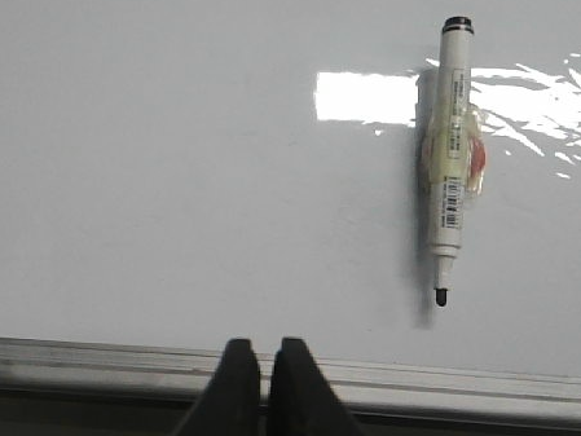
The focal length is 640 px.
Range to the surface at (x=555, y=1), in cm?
35 cm.
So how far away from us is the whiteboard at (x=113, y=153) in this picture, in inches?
12 in.
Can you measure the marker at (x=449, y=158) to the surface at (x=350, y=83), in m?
0.07 m.
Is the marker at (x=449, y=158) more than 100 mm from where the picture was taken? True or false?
True.
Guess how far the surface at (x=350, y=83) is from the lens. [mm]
327 mm.
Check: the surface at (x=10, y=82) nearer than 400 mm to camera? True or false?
True.
